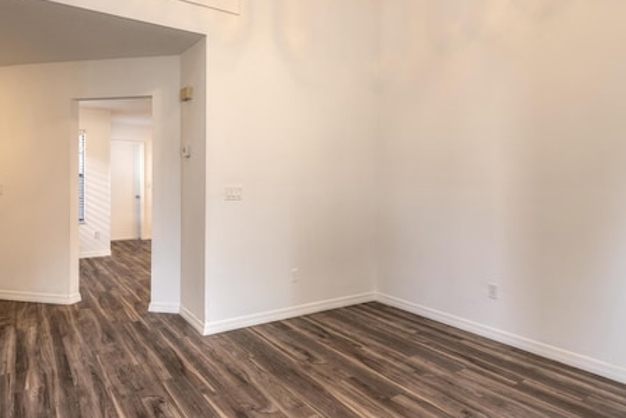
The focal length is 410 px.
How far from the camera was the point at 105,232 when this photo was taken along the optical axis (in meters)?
6.48

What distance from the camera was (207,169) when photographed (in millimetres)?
3274

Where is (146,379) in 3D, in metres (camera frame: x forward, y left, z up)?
(2.63, 1.07, -1.07)

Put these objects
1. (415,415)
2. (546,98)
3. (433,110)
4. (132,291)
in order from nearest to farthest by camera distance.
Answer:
(415,415) → (546,98) → (433,110) → (132,291)

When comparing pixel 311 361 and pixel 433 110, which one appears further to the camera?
pixel 433 110

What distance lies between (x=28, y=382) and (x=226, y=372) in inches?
47.6

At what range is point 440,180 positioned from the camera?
12.0 feet

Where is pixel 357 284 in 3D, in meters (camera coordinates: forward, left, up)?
(4.27, -0.44, -0.75)

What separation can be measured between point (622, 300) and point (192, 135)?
3.29 metres

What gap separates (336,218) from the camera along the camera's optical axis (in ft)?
13.2

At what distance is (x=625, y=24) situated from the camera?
256 cm

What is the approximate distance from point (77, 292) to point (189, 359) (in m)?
1.97

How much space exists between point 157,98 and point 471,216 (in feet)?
9.87

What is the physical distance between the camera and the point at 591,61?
8.90 feet

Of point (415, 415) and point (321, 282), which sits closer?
point (415, 415)

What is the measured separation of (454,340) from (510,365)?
481mm

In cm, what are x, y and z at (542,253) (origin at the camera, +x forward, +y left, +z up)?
(306, -163, -30)

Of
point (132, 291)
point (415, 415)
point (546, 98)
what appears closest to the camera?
point (415, 415)

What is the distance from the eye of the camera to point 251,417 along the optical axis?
7.44 ft

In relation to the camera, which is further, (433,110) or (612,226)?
(433,110)

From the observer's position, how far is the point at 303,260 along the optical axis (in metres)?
3.87

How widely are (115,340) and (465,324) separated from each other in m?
2.84

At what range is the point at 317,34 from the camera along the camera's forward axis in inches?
147
